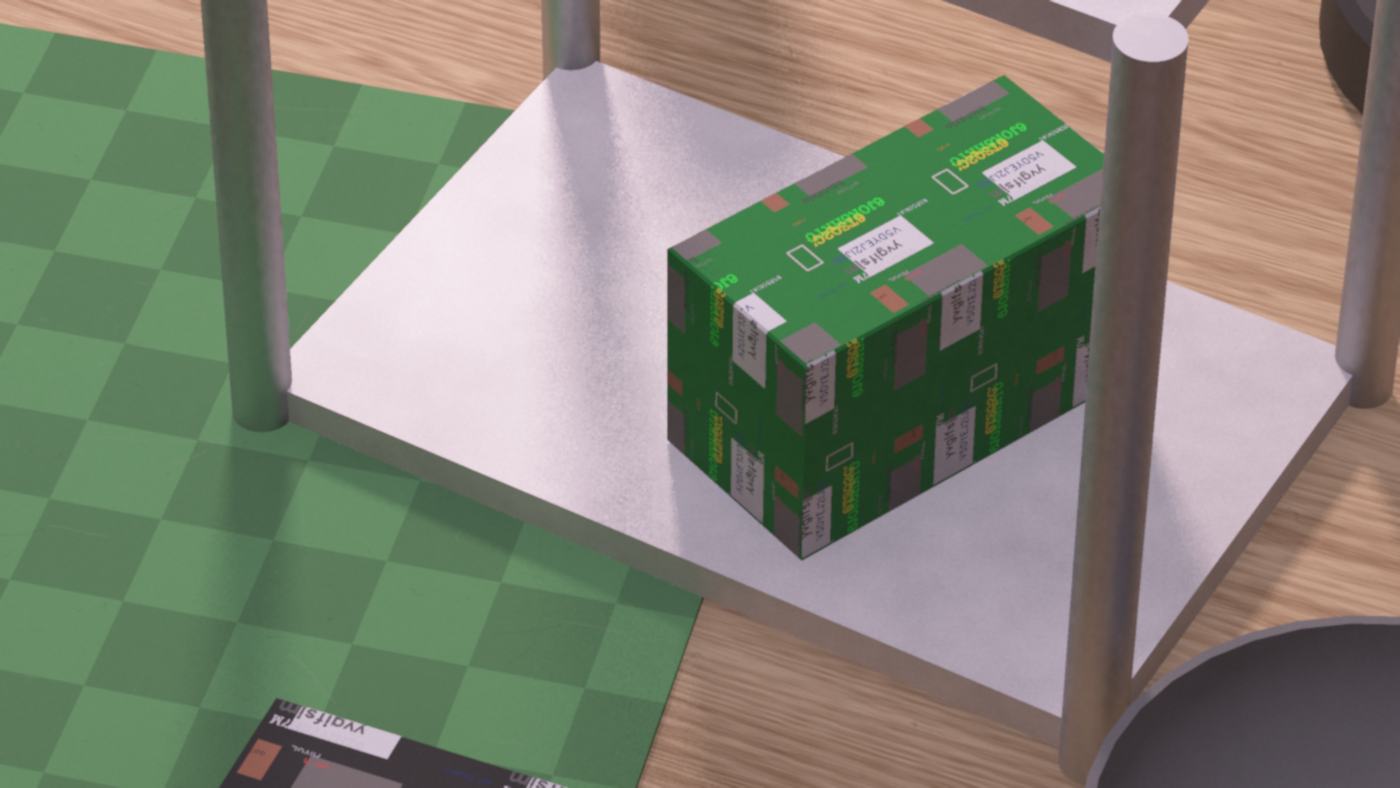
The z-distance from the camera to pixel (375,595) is 1.48 m.
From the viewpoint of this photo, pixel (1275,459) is 1.51 m away.
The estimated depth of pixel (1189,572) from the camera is 1.47 m.
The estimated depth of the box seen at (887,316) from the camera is 1.44 m.
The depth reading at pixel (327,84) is 1.64 m.
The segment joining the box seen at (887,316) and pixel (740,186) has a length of 0.16 m.
